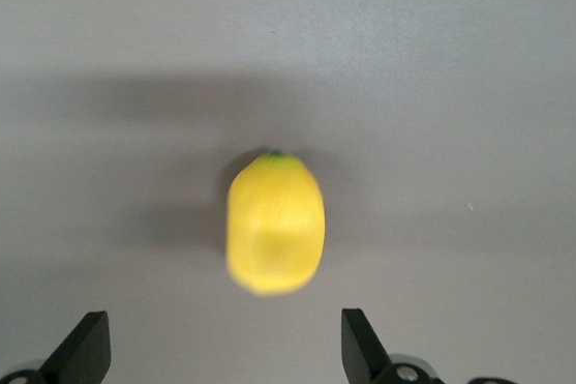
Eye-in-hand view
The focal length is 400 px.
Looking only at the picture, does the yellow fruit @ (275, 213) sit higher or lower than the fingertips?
The yellow fruit @ (275, 213) is higher in the picture.

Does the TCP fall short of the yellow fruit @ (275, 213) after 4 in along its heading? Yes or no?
no

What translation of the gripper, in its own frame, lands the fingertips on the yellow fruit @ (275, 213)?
It's 2.4 cm right, 3.1 cm up and 5.5 cm forward in the gripper's frame.

